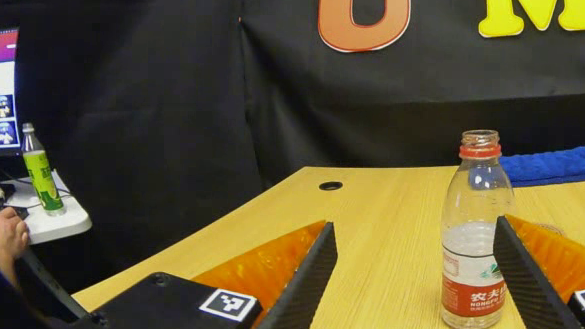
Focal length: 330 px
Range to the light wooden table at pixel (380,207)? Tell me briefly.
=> Close to 520 millimetres.
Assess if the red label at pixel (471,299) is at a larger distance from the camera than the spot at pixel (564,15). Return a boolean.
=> False
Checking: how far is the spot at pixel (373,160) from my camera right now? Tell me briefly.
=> Around 774 millimetres.
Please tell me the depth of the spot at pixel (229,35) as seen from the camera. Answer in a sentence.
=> That's 805 millimetres.
